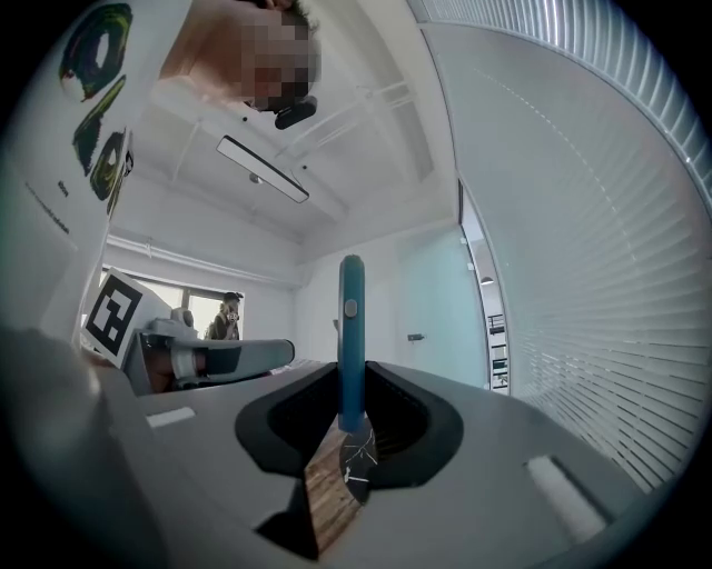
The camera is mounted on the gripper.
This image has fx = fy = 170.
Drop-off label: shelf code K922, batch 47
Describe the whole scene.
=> This is a fisheye view of a bright white room with a long ceiling light, window blinds on the right and a door in the back. Black gripper jaws in the foreground hold a slim teal object, while a person in a white printed shirt is close by on the upper left. Another gripper-like device with a black-and-white marker is at the left, and someone else stands in the background.
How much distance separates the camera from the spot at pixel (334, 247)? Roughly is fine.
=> 3.1 meters
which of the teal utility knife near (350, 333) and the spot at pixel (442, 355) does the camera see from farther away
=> the spot at pixel (442, 355)
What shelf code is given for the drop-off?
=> The shelf code is K922.
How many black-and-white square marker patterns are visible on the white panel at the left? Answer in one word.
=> One
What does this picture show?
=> A gripper with black jaws holds a blue-teal handled object upright in a white room, with a person leaning in at the top.
